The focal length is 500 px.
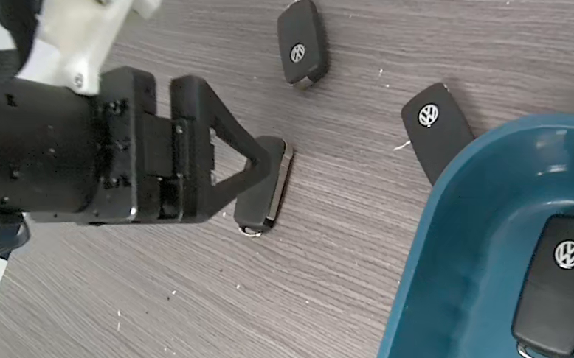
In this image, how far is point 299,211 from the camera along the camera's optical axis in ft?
1.185

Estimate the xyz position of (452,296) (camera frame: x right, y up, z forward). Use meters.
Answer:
(0.086, -0.057, 0.243)

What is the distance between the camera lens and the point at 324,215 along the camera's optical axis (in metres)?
0.346

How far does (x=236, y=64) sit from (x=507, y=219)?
28.1 centimetres

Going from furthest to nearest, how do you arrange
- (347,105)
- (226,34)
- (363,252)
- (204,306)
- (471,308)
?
(226,34), (204,306), (347,105), (363,252), (471,308)

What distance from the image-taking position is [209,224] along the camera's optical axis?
0.419m

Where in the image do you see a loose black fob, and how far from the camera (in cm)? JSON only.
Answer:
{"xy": [437, 126], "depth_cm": 29.2}

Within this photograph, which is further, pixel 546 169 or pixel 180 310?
pixel 180 310

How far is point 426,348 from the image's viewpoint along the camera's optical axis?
0.760ft

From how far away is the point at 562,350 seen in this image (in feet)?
0.673

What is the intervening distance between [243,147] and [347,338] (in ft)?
0.418

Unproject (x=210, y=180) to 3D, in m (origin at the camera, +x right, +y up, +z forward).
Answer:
(-0.036, -0.002, 0.259)

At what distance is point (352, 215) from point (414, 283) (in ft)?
0.381

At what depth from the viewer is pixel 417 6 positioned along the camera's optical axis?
1.144ft

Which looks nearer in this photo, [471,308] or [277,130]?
[471,308]

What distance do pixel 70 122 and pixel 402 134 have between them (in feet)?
0.619

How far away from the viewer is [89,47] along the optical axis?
0.274 m

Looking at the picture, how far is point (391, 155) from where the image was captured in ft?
1.068
